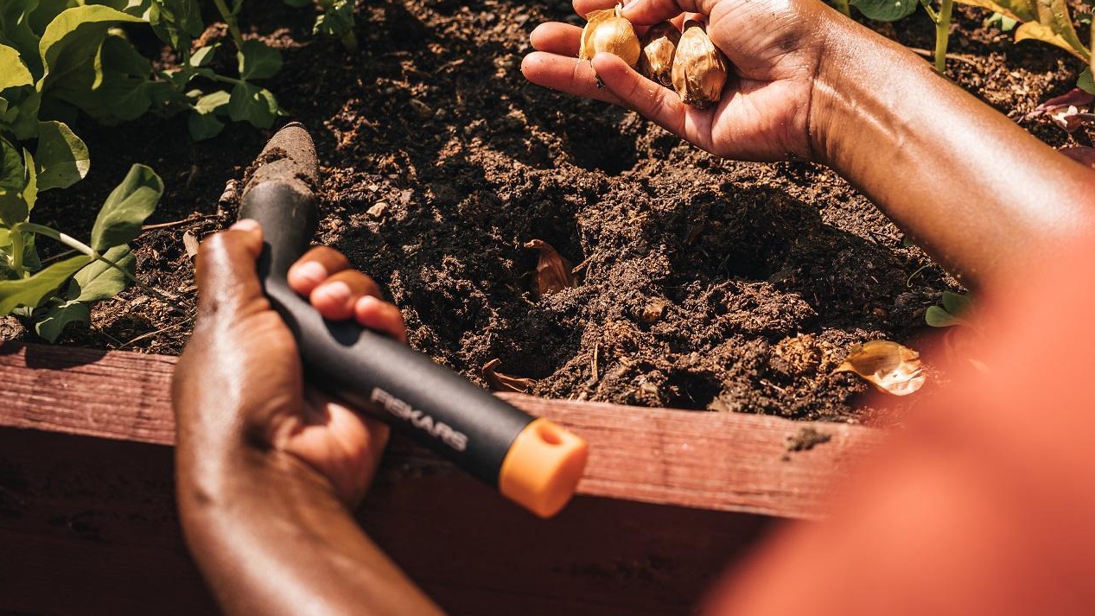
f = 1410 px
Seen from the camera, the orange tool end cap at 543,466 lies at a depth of 522mm.
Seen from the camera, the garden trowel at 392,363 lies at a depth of 551mm.
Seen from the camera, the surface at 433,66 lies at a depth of 804mm.
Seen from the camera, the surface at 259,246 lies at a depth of 582mm.
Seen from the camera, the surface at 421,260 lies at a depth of 710mm.
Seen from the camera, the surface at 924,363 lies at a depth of 651mm.
